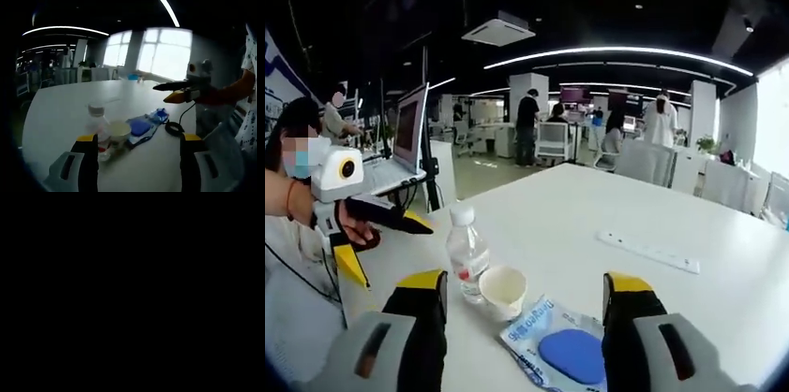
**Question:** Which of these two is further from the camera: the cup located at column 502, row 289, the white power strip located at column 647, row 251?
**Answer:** white power strip

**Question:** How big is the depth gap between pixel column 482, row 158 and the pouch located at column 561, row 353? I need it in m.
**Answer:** 4.04

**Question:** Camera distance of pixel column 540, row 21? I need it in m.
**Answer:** 2.28

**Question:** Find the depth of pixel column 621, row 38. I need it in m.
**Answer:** 2.47

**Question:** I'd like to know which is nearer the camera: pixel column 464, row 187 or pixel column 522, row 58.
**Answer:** pixel column 464, row 187

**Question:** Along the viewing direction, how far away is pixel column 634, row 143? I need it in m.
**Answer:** 1.32

